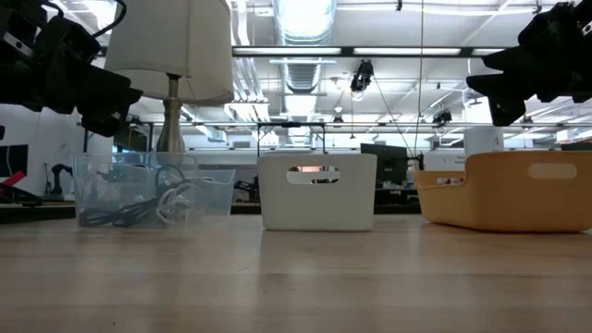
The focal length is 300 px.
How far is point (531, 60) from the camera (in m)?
0.338
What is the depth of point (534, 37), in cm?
39.4
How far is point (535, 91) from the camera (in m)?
0.383
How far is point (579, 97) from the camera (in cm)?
37.7
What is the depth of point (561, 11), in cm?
36.0
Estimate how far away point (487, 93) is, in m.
0.389
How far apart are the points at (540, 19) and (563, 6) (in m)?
0.026
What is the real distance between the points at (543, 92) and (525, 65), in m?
0.077
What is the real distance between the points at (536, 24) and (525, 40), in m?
0.024
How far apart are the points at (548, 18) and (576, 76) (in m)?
0.086
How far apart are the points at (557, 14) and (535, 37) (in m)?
0.033
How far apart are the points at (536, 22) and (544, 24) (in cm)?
1.0
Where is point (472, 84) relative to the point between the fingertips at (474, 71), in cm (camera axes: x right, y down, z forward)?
0.5, 1.2, 1.4
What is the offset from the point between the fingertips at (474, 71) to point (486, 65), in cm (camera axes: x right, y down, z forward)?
0.0, -0.1, -2.1
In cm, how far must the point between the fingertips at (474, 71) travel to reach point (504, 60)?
3.3
